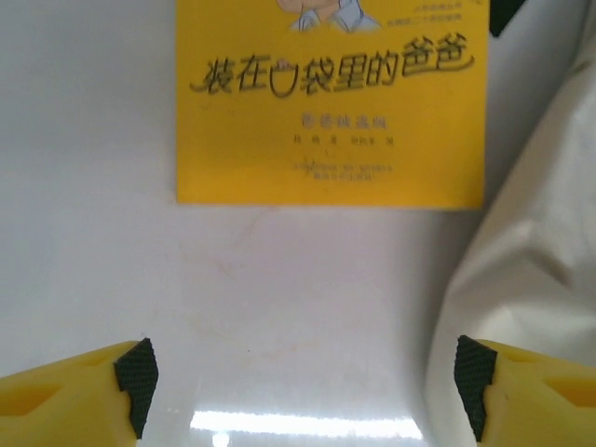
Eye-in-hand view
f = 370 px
Input: Check the photo: how much farther is pixel (428, 315) than pixel (289, 16)?
Output: 0.032m
Input: Checking: how far is pixel (342, 110) from pixel (236, 294)?
Output: 0.101m
Input: Is pixel (297, 143) nearer to the camera than pixel (57, 376), or the other way round?
Output: pixel (57, 376)
Input: Guess how far pixel (191, 22) is from the lens.
Output: 0.158m
